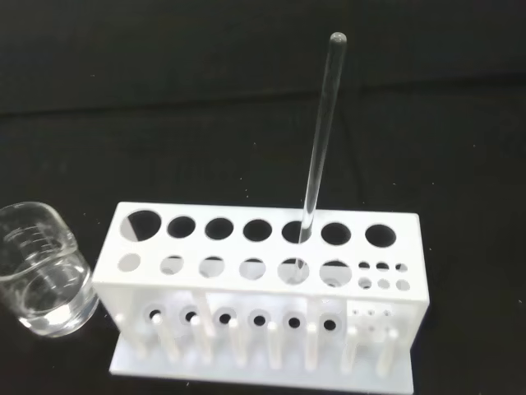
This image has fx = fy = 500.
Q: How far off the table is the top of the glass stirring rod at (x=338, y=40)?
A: 0.250 m
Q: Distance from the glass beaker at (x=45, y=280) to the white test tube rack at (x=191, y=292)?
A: 0.112 m
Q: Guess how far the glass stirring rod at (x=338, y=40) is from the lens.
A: 0.230 m
